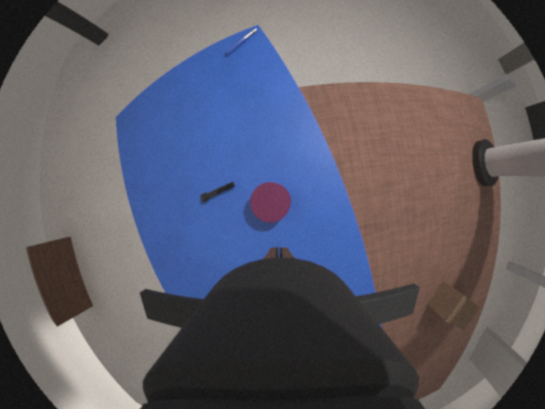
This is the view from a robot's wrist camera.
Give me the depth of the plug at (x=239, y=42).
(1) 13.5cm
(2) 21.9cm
2
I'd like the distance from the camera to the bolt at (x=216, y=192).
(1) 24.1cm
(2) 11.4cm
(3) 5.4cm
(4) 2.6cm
1
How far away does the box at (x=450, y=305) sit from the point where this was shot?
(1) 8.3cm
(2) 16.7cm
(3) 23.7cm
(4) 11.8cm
2
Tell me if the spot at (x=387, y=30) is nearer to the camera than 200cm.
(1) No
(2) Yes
2
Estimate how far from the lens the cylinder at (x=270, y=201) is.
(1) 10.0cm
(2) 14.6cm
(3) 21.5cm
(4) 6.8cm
3
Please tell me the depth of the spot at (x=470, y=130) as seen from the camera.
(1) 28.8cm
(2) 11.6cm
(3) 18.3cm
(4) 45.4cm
3
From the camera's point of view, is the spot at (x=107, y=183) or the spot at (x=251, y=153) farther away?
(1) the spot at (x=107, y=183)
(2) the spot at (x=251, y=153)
1
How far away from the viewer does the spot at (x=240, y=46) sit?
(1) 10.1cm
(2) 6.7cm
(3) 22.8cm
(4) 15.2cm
3
